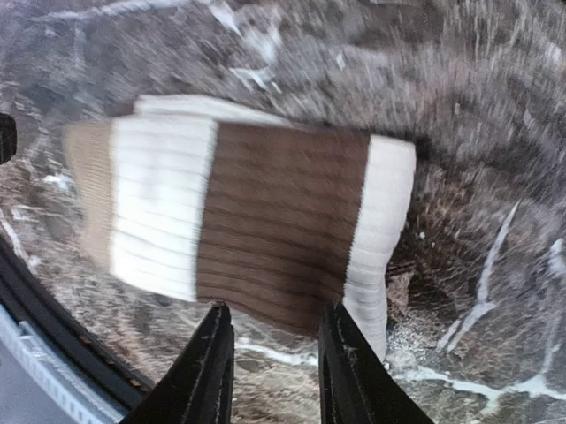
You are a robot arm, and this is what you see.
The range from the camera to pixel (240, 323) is 5 inches.
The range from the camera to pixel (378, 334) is 4 inches.
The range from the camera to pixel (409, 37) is 4 inches.
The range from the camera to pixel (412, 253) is 4 inches.
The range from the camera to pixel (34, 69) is 6 inches.
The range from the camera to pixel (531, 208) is 4 inches.
